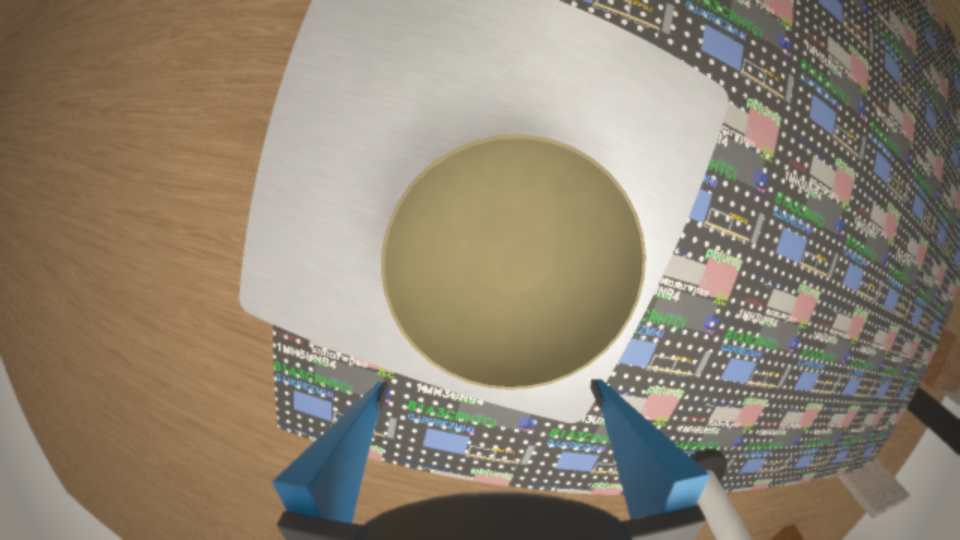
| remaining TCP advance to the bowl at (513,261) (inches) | 8.0 |
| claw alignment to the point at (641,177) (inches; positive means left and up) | -5.6, 3.0 |
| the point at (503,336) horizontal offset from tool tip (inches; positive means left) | -0.6 |
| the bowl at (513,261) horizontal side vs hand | right |
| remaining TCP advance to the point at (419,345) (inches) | 5.5 |
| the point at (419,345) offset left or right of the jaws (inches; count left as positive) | 2.1 |
